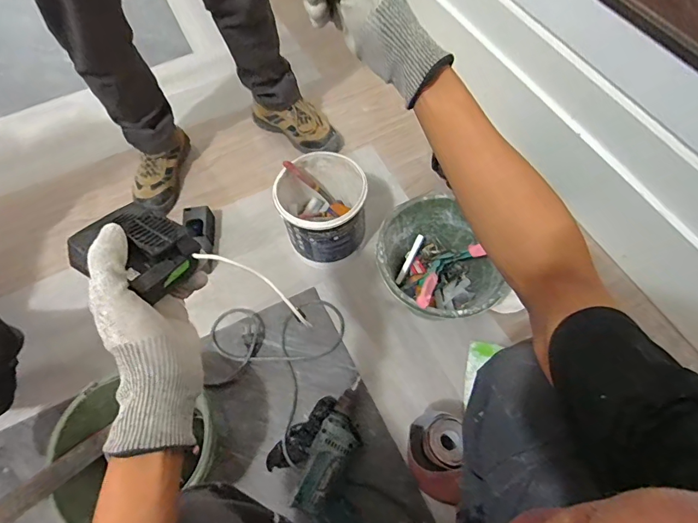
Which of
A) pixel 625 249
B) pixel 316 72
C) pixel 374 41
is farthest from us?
pixel 316 72

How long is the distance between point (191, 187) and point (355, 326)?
0.596 metres

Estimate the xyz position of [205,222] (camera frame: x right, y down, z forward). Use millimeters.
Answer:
(-344, -94, 995)

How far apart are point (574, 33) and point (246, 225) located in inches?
31.69

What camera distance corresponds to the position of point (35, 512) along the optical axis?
2.478ft

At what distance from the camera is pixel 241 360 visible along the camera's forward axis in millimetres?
871

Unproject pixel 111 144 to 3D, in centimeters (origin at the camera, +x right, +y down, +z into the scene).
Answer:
(-66.3, -32.5, 115.6)

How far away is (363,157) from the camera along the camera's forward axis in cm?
113.0

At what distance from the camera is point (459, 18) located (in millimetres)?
1091

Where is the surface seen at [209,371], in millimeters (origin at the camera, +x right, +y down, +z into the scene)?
(-296, 233, 877)

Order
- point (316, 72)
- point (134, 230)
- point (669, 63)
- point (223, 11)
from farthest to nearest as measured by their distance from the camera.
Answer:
point (316, 72), point (223, 11), point (669, 63), point (134, 230)

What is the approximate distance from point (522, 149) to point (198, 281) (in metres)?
0.909

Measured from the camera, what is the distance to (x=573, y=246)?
414mm

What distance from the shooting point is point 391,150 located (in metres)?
1.126

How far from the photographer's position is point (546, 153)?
3.197 ft

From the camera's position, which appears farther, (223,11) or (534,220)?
(223,11)

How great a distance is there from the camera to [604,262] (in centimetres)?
94.5

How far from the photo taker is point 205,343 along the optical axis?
2.958 ft

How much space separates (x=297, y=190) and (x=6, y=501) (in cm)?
74.1

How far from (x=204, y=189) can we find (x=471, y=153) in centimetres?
88.7

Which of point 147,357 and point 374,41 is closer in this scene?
point 147,357

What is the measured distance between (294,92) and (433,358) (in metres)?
0.735
